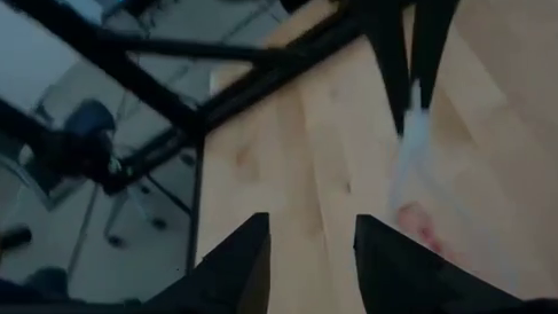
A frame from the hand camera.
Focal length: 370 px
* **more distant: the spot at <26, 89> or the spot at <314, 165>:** the spot at <26, 89>
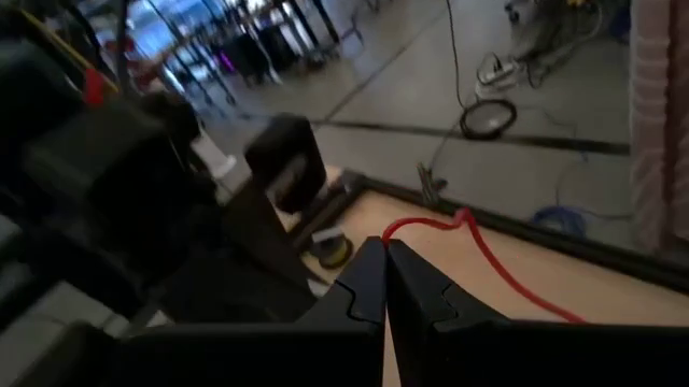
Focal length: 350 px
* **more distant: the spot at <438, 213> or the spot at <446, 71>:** the spot at <446, 71>
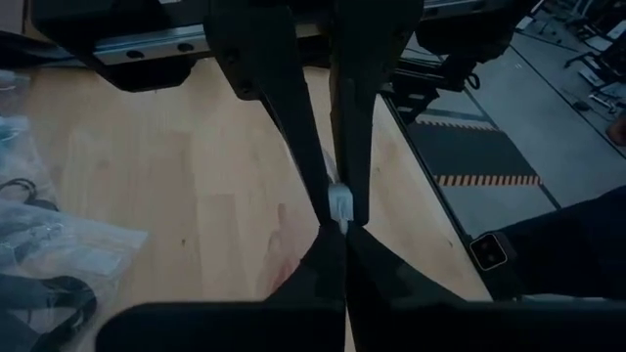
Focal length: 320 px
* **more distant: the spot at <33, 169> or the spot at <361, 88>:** the spot at <33, 169>
